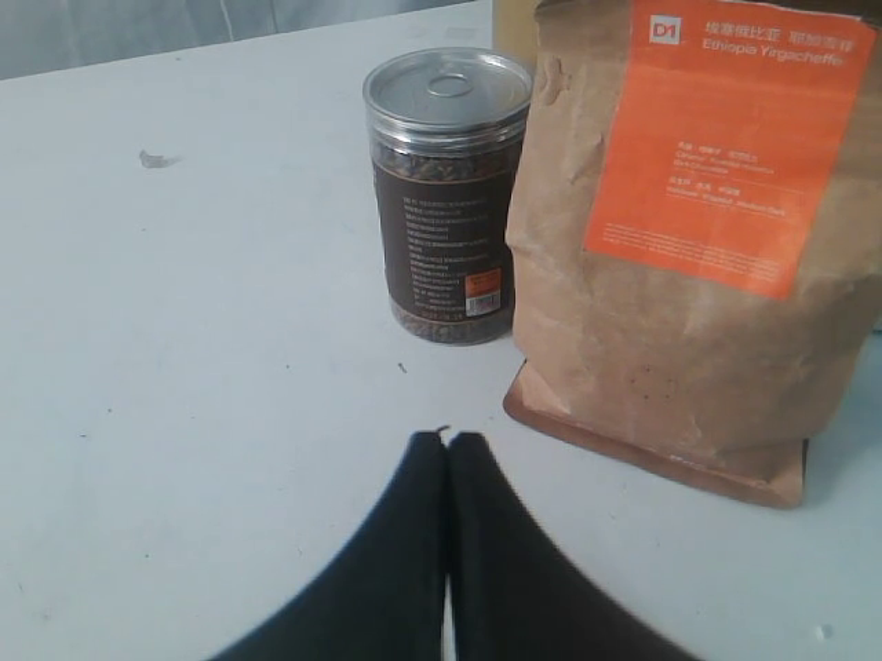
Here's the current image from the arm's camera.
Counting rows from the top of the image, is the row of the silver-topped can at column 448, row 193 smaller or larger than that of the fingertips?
smaller

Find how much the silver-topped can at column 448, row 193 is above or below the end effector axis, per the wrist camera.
17 mm up

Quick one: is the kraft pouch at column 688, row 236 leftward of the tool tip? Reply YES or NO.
NO

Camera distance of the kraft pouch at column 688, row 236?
216 mm

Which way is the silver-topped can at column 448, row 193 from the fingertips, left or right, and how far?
2 mm to the right

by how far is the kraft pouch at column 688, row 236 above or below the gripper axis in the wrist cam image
15 mm up

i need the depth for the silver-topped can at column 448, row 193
271 mm

